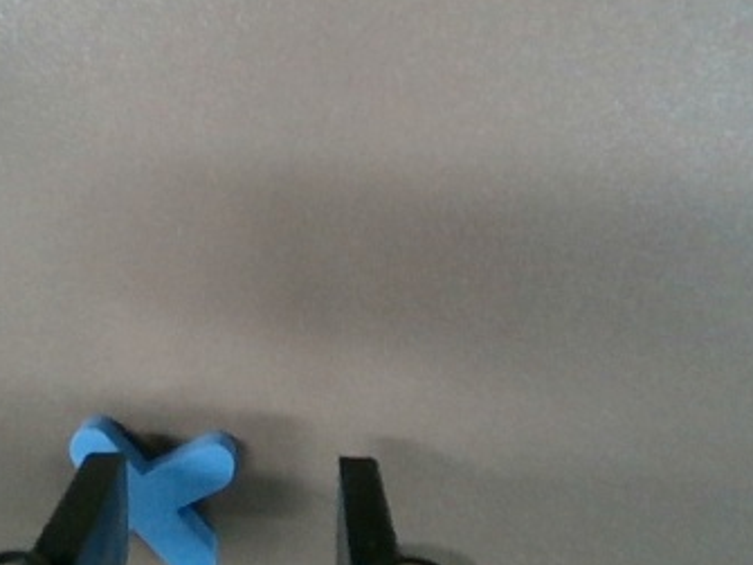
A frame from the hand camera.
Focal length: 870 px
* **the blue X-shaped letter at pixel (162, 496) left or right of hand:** Left.
